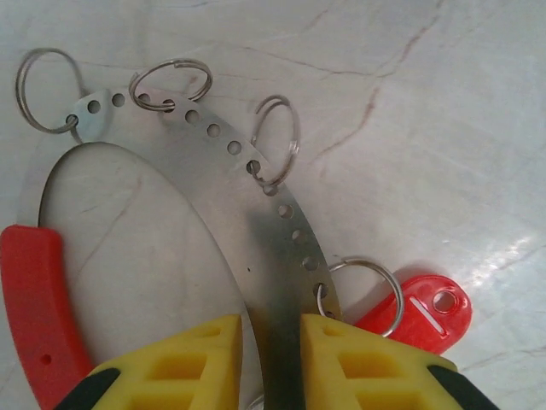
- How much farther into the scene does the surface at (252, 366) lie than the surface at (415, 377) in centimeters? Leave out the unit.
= 4.0
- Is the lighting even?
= Mostly, though there is a bright patch of glare on the surface at the right.
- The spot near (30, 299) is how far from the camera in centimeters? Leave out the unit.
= 10.1
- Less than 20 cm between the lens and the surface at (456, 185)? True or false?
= true
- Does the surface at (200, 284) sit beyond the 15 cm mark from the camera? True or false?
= false
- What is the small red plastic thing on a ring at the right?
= A key tag
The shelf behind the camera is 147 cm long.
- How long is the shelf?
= The shelf is 147 cm long.
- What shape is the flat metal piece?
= A curved arc
